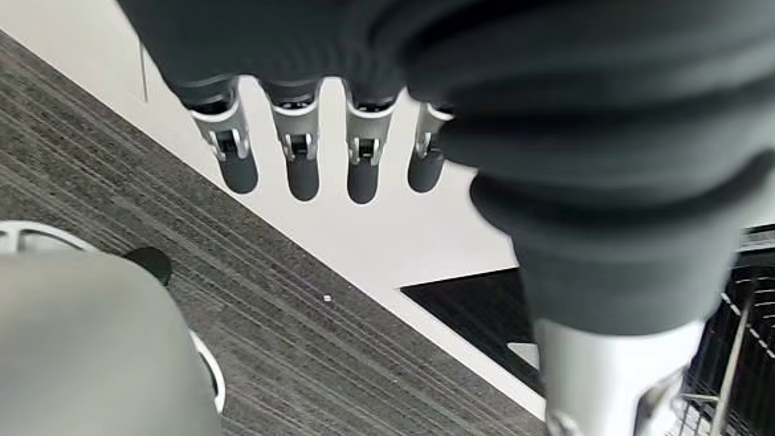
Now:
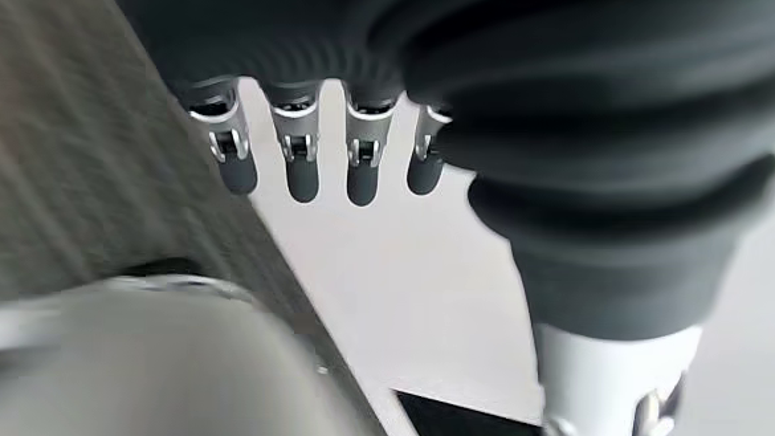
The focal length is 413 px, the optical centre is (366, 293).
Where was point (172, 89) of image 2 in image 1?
on the gripper
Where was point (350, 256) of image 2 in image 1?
hidden
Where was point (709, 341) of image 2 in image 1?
hidden
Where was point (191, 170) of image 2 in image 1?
[121, 172]
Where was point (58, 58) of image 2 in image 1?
out of view
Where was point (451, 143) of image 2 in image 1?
on the gripper
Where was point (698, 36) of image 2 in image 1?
on the gripper
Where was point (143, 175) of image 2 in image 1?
[78, 197]
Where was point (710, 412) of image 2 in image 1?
hidden
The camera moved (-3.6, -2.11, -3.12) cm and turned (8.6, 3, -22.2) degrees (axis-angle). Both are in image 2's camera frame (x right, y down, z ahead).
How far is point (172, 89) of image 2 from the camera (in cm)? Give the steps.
Match in image 1: it moves with the camera, so can't triangulate
Depth ≈ 10.0 cm
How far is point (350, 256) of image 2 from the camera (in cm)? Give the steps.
Match in image 1: hidden, so can't triangulate
Depth ≈ 58.4 cm
